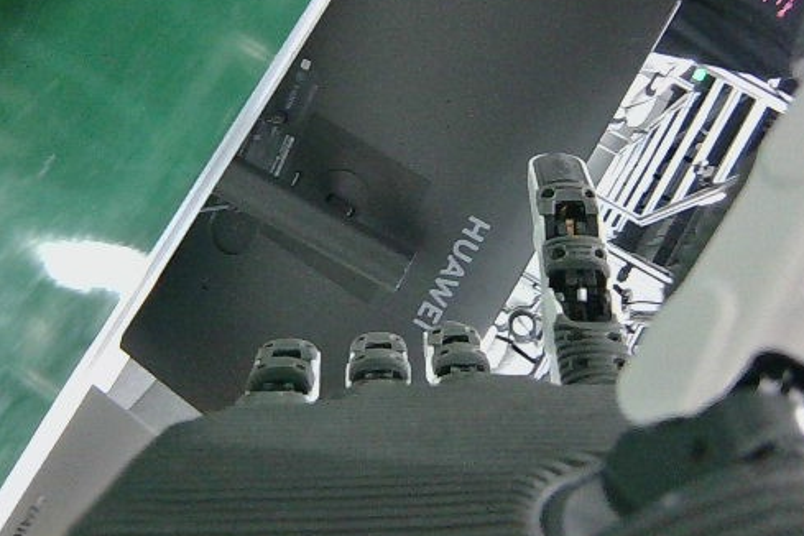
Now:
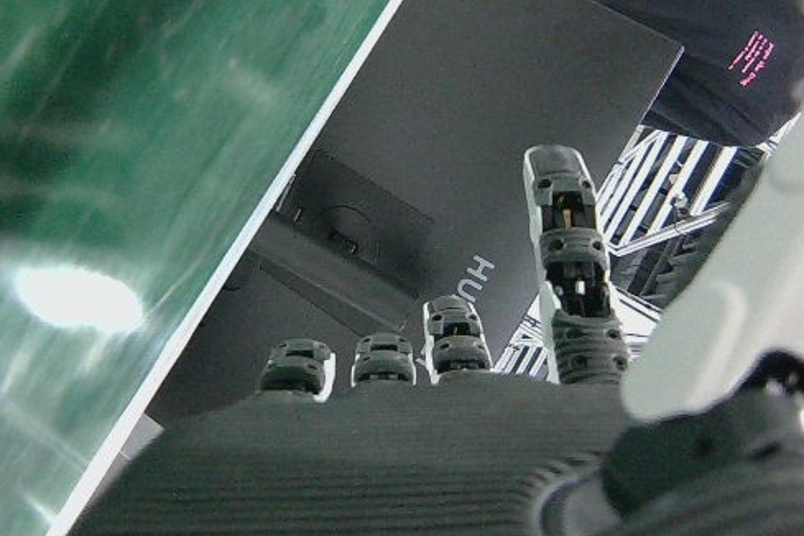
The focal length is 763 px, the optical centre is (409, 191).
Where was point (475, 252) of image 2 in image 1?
[471, 212]
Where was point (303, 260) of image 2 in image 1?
[297, 221]
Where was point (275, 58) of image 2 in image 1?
out of view
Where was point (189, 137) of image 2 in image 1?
[115, 75]
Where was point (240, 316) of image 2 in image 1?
[241, 279]
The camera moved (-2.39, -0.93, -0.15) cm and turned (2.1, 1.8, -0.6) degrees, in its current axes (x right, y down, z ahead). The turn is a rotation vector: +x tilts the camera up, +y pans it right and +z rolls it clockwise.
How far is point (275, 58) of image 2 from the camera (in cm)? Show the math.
Match in image 1: out of view, so can't triangulate
Depth ≈ 20.9 cm
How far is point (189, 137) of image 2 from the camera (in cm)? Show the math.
Match in image 1: (115, 75)
Lens distortion: small
Corrected for the turn = (115, 75) rotated by (-2.1, -1.8, 0.6) degrees = (90, 99)
Shift in x = 90 - 189 = -99 px
Pixels from centre = 90 - 409 = -319 px
Depth = (focal length · move right - pixels from centre · move ahead) / shift = (763 · (-2.39) - (-319) · (-0.15)) / (-99) = (-1823.57 - 47.85) / (-99) = -1871.42 / (-99) = 18.9 cm
